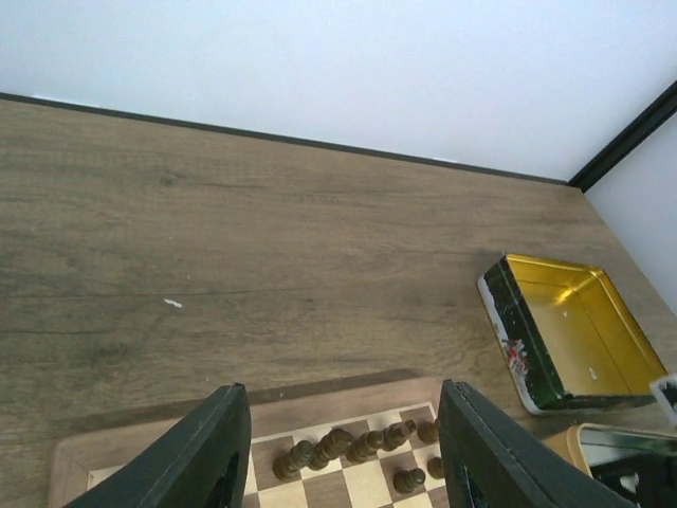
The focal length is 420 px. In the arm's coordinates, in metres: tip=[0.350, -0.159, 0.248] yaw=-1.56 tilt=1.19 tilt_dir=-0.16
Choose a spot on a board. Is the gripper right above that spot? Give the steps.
Board: pixel (316, 407)
Going straight down, the gripper lands: below the image
Gap right in the image ~ 0.061 m
Gap up in the image ~ 0.084 m
Image right, in the arm's axes = (cos(yaw), sin(yaw)) = (cos(-1.56), sin(-1.56)) = (0.011, -1.000)
Image up, in the arm's axes = (-sin(yaw), cos(yaw)) = (1.000, 0.011)
Move = gap right * image right + gap up * image up = 0.061 * (0.011, -1.000) + 0.084 * (1.000, 0.011) = (0.085, -0.060) m
Target = tip + move = (0.350, -0.159) + (0.085, -0.060) = (0.435, -0.219) m
Distance to move = sqrt(0.085**2 + (-0.060)**2) = 0.104 m
Lined up (within 0.02 m)? 0.104 >= 0.02, so no
